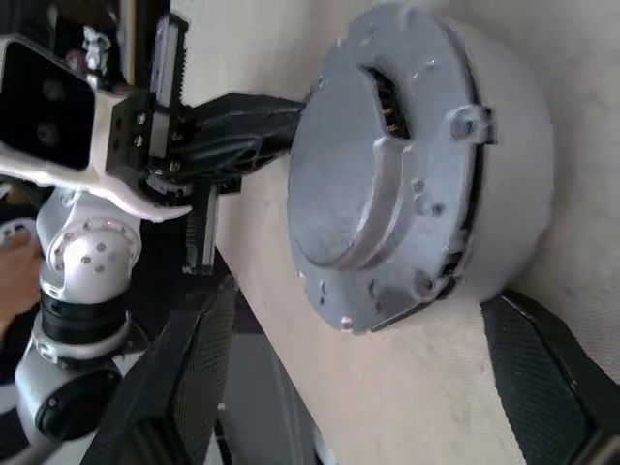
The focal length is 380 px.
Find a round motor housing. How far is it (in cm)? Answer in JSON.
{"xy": [420, 176], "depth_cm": 8.0}
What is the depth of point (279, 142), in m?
0.147
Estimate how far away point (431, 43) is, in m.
0.079
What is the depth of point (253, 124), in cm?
14.7
